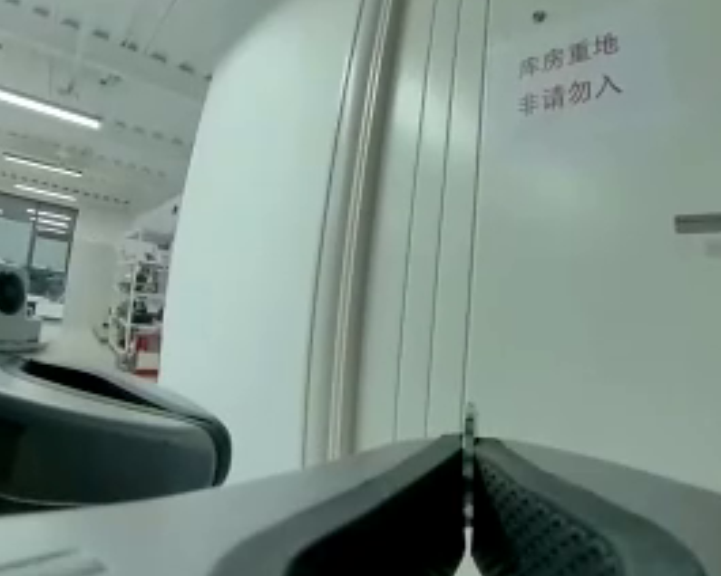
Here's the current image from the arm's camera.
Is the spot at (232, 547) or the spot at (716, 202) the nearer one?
the spot at (232, 547)
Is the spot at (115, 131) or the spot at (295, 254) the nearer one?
the spot at (295, 254)
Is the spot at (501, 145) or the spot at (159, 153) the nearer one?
the spot at (501, 145)
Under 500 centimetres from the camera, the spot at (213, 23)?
yes
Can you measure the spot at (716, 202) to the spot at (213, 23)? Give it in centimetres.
about 289.8 centimetres
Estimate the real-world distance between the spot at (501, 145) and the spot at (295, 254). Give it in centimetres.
about 60.0 centimetres
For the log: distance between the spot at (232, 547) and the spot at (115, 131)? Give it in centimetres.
about 435.9 centimetres
